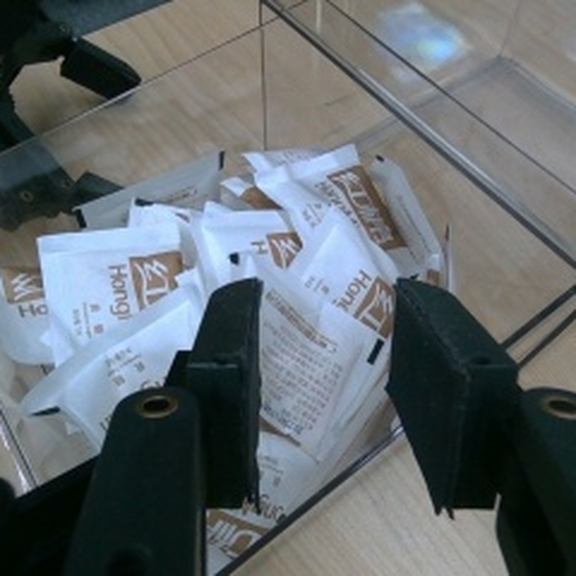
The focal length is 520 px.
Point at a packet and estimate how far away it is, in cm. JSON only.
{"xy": [118, 366], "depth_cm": 16.1}
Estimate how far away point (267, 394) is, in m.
0.165
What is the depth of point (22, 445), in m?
0.137
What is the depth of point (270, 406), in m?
0.165
